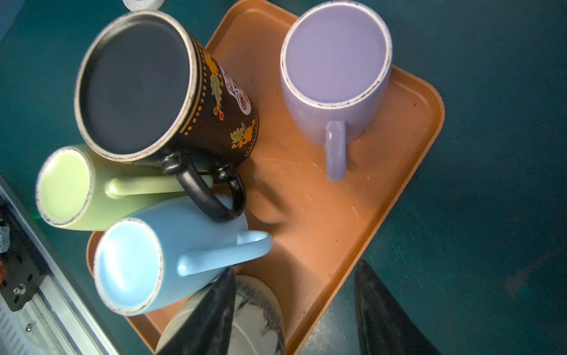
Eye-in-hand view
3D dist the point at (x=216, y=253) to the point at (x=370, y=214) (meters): 0.148
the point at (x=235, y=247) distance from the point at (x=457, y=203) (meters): 0.206
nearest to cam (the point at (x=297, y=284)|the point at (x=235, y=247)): point at (x=235, y=247)
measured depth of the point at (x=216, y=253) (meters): 0.145
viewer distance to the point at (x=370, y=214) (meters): 0.200
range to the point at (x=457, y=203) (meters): 0.187
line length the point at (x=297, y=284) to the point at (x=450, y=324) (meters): 0.139
